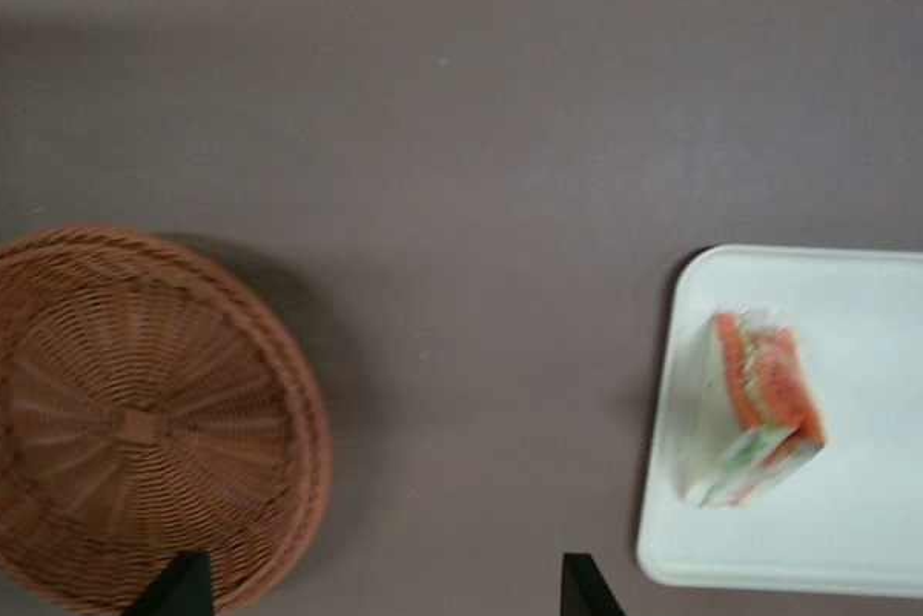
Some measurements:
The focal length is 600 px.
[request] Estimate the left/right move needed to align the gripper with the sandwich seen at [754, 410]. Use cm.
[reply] 21.0 centimeters to the right to line up with the sandwich seen at [754, 410].
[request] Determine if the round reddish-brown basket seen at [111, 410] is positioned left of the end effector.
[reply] Yes.
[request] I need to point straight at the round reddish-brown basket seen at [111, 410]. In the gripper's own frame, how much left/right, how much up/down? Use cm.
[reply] To line the gripper up with the round reddish-brown basket seen at [111, 410] in its own frame, it should move 23.1 centimeters to the left and 2.5 centimeters down.
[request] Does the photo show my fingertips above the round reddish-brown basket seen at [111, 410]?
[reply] No.
